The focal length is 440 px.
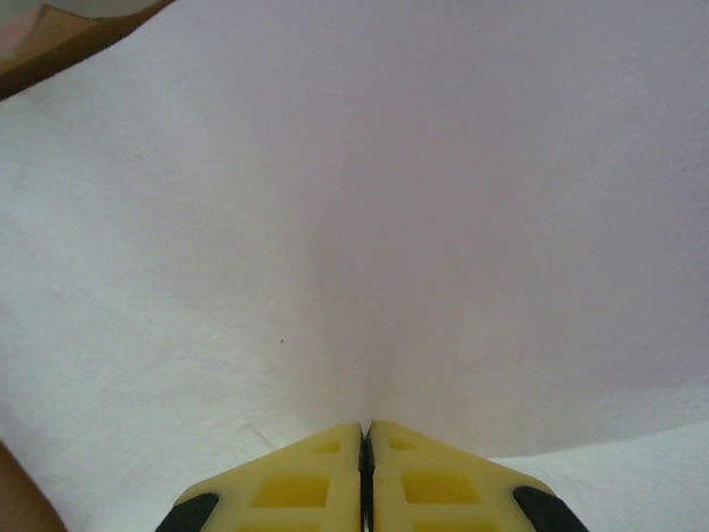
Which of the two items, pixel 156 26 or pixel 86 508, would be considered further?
pixel 86 508

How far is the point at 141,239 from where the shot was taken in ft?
0.340

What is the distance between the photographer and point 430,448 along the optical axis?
0.076 metres

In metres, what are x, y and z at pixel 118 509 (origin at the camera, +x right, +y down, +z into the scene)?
(-0.063, 0.065, 0.116)

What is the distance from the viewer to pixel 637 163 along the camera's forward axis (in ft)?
0.320

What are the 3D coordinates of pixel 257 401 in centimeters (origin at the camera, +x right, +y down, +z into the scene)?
(-2.5, 3.4, 11.2)

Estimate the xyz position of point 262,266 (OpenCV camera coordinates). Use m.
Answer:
(-0.021, 0.000, 0.104)

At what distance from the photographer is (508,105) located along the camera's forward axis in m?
0.095

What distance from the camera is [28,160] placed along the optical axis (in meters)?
0.099

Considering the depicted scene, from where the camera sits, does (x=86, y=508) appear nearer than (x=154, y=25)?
No

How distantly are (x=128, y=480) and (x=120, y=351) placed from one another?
0.118 feet

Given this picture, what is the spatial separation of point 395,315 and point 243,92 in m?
0.060

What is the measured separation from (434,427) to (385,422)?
0.097 ft

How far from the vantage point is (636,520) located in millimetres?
120

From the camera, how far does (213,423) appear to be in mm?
114

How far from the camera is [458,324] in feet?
0.347

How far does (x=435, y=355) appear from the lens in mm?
108

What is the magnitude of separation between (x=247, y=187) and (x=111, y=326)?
49 millimetres

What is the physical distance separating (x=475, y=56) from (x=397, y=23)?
0.018 metres

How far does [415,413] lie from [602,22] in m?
0.098
